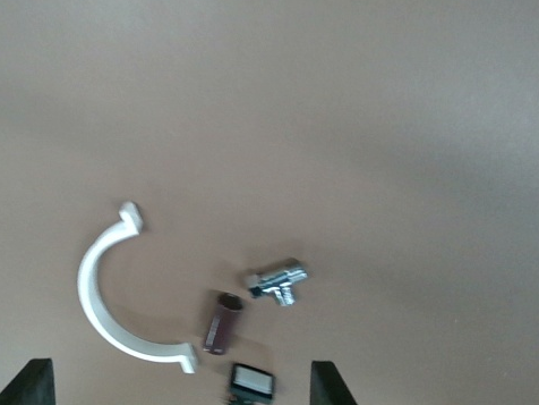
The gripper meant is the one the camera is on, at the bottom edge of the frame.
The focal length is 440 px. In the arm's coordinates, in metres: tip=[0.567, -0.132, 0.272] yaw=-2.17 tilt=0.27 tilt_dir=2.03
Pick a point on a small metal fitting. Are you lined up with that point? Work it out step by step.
Small metal fitting: pixel (277, 281)
Where the gripper would land: (237, 192)
Gap right in the image: about 0.042 m
Gap up in the image: about -0.086 m
Image right, in the arm's axes = (cos(yaw), sin(yaw)) = (cos(-2.17), sin(-2.17)) = (-0.564, -0.826)
Image up, in the arm's axes = (-sin(yaw), cos(yaw)) = (0.826, -0.564)
Move = gap right * image right + gap up * image up = 0.042 * (-0.564, -0.826) + (-0.086) * (0.826, -0.564) = (-0.095, 0.014) m
New position = tip + move = (0.567, -0.132) + (-0.095, 0.014) = (0.472, -0.118) m
Distance to move = sqrt((-0.095)^2 + 0.014^2) = 0.096 m
Lined up (within 0.02 m)? 0.096 >= 0.02, so no
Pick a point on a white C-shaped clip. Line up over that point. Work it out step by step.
White C-shaped clip: pixel (144, 349)
Where the gripper would land: (237, 192)
Gap right in the image: about -0.102 m
Gap up in the image: about -0.182 m
Image right, in the arm's axes = (cos(yaw), sin(yaw)) = (cos(-2.17), sin(-2.17)) = (-0.564, -0.826)
Image up, in the arm's axes = (-sin(yaw), cos(yaw)) = (0.826, -0.564)
Move = gap right * image right + gap up * image up = -0.102 * (-0.564, -0.826) + (-0.182) * (0.826, -0.564) = (-0.093, 0.187) m
New position = tip + move = (0.567, -0.132) + (-0.093, 0.187) = (0.474, 0.055) m
Distance to move = sqrt((-0.093)^2 + 0.187^2) = 0.209 m
Lined up already (within 0.02 m)? 0.209 >= 0.02, so no
